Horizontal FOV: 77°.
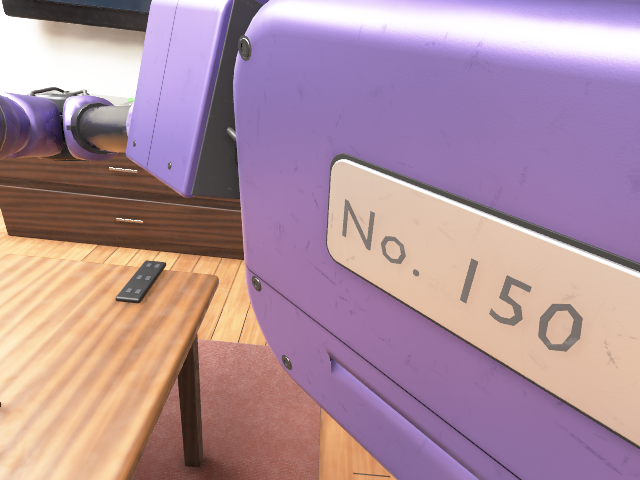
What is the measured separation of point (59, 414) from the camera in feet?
2.271

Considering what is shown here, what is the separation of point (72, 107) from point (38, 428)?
20.83 inches

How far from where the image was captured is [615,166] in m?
0.136

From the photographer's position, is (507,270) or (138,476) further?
(138,476)

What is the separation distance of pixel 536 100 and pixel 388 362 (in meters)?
0.175

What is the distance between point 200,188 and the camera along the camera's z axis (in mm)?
354

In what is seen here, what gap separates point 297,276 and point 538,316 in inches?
6.86

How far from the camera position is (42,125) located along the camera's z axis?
0.629 m

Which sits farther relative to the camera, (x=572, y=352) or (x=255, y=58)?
(x=255, y=58)

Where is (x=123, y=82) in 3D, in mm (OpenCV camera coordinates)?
(-1313, -1053, 2705)

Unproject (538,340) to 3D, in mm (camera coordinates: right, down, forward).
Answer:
(94, 43, 175)

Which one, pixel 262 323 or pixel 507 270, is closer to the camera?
pixel 507 270

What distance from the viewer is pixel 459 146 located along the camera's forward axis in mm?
175

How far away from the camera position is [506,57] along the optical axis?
15.1 cm

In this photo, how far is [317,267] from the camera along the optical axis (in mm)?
284

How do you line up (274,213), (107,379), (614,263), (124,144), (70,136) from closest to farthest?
(614,263) < (274,213) < (124,144) < (70,136) < (107,379)

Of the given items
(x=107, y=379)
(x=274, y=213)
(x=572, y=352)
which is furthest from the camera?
(x=107, y=379)

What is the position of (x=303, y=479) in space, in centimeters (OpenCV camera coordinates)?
(-5.5, 79.9, 135.1)

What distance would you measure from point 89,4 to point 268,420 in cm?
243.5

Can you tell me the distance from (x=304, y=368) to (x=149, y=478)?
127.7 centimetres

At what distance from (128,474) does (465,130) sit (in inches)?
27.87

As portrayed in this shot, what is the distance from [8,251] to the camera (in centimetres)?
238.4

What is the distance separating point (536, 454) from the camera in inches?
7.83
